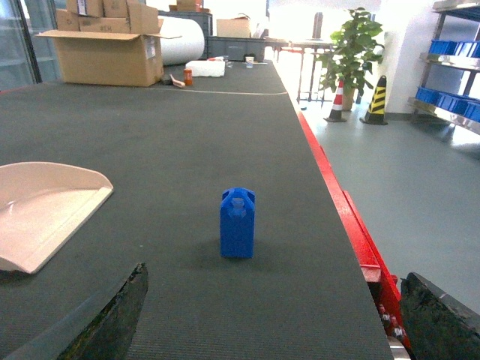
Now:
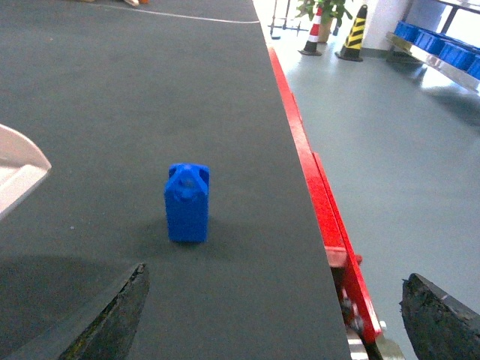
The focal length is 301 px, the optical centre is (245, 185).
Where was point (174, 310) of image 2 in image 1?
[228, 309]
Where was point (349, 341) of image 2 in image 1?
[391, 346]
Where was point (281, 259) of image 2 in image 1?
[320, 272]
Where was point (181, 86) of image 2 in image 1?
[223, 143]
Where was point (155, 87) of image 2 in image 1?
[202, 144]
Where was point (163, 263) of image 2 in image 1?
[216, 273]
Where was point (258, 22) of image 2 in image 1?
[286, 93]
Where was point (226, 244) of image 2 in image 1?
[270, 260]
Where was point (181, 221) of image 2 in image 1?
[233, 236]
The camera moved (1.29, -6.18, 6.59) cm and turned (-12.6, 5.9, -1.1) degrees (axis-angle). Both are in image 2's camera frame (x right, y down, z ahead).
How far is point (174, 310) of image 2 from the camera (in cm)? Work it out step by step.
In image 1: (228, 309)
Lens distortion: small
Corrected for the turn = (228, 309) rotated by (12.6, -5.9, 1.1) degrees = (197, 237)
Parallax in y = 237 - 310 = -73 px
Pixels from centre = 237 - 185 = 52 px
Depth = (focal length * move down - pixels from centre * move ahead) / parallax = (301 * (-6.18) - 52 * 6.59) / (-73) = (-1860.18 - 342.68) / (-73) = -2202.86 / (-73) = 30.2 cm
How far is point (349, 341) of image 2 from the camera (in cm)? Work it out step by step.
In image 1: (391, 346)
Lens distortion: small
Corrected for the turn = (391, 346) rotated by (12.6, -5.9, 1.1) degrees = (342, 266)
Parallax in y = 266 - 341 = -75 px
Pixels from centre = 266 - 185 = 81 px
Depth = (focal length * move down - pixels from centre * move ahead) / parallax = (301 * (-6.18) - 81 * 6.59) / (-75) = (-1860.18 - 533.79) / (-75) = -2393.97 / (-75) = 31.9 cm
